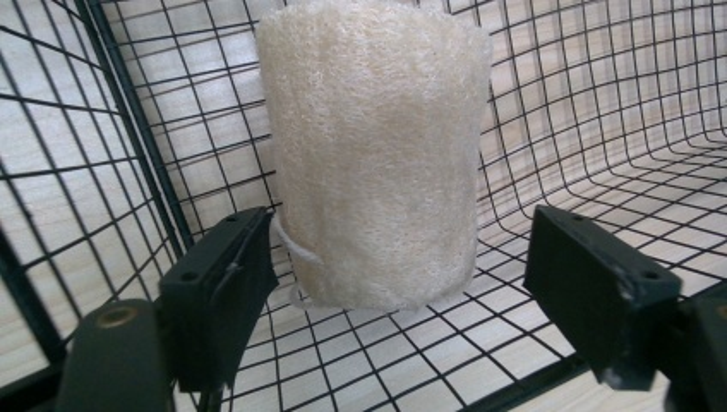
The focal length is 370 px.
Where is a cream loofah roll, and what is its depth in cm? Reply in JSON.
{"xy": [372, 155], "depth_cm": 8.4}
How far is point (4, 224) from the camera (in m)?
0.120
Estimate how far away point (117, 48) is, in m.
0.117
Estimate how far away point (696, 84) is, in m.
0.191
